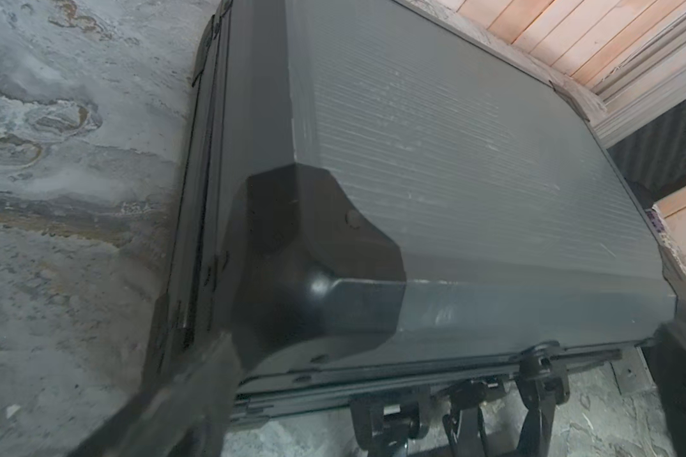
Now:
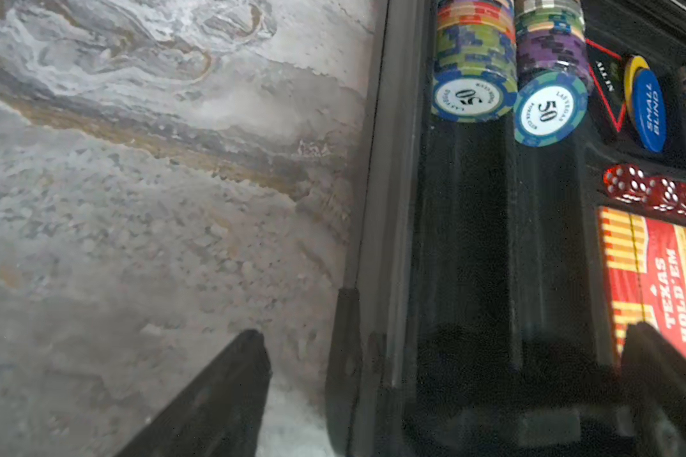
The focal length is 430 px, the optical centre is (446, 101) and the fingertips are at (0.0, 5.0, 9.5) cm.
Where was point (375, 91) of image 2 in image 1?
[186, 159]
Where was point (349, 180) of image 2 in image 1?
[167, 229]
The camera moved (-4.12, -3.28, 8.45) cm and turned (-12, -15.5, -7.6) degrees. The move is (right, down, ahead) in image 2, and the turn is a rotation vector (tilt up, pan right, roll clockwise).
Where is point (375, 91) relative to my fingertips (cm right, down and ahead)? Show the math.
Same point in image 1: (186, 159)
Lens distortion: small, but non-square pixels can throw off triangulation
Estimated depth ≈ 16.7 cm
Right of the camera = (x − centre x) × depth / focal length = (375 − 446) × 16.7 / 430 = -2.8 cm
Down from the camera = (y − centre y) × depth / focal length = (91 − 101) × 16.7 / 430 = -0.4 cm
Offset = (right, down, depth) − fingertips = (-2.8, -0.4, 16.7) − (0.0, 5.0, 9.5) = (-2.8, -5.4, 7.2) cm
Between the fingers? no
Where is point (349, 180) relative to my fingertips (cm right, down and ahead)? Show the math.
Same point in image 1: (167, 229)
Lens distortion: small, but non-square pixels can throw off triangulation
Estimated depth ≈ 16.4 cm
Right of the camera ≈ -3.7 cm
Down from the camera ≈ 2.8 cm
Offset = (right, down, depth) − fingertips = (-3.7, 2.8, 16.4) − (0.0, 5.0, 9.5) = (-3.7, -2.2, 6.9) cm
Between the fingers? no
